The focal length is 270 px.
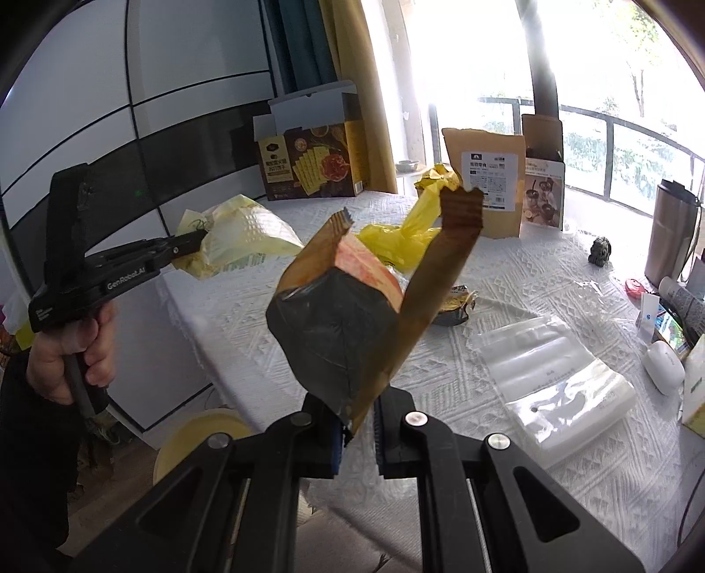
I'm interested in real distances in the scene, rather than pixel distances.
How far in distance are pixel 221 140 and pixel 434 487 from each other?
39.91 inches

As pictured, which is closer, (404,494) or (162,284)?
(404,494)

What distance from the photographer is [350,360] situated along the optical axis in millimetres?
70

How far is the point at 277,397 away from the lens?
22.5cm

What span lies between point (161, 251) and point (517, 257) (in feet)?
1.42

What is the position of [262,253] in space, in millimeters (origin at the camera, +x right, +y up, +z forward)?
(-76, 34, 209)

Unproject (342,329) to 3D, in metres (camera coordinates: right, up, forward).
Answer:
(-0.004, -0.009, 0.069)

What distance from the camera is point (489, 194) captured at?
37.7 cm

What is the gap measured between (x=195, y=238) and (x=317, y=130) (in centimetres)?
57.5

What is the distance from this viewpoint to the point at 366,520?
12.8cm

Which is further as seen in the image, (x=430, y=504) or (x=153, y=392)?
(x=153, y=392)

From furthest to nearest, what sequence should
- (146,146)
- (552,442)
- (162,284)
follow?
1. (146,146)
2. (162,284)
3. (552,442)

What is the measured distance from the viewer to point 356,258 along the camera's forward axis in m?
0.08

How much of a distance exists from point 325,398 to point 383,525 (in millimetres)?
128

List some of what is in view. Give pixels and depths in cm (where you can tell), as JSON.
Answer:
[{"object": "yellow plastic bag", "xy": [406, 238], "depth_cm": 32.7}, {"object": "wrapper", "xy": [247, 243], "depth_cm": 19.5}, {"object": "torn brown snack bag", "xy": [353, 309], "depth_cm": 6.9}, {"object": "yellowish bin", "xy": [198, 441]}]

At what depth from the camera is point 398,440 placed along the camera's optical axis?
71 millimetres

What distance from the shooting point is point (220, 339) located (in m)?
0.30

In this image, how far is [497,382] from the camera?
0.644ft
